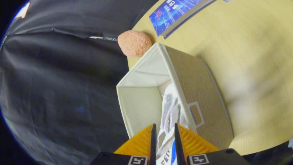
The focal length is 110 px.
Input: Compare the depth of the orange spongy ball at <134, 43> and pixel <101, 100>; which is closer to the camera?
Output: The orange spongy ball at <134, 43>.
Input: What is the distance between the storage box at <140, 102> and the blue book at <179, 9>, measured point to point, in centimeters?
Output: About 37.3 centimeters.
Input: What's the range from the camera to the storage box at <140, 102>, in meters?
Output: About 0.318 meters.
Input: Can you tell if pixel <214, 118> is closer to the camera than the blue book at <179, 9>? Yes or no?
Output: Yes.
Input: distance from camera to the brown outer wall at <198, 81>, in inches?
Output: About 7.6 inches.
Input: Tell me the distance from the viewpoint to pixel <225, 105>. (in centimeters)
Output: About 23.1 centimeters.
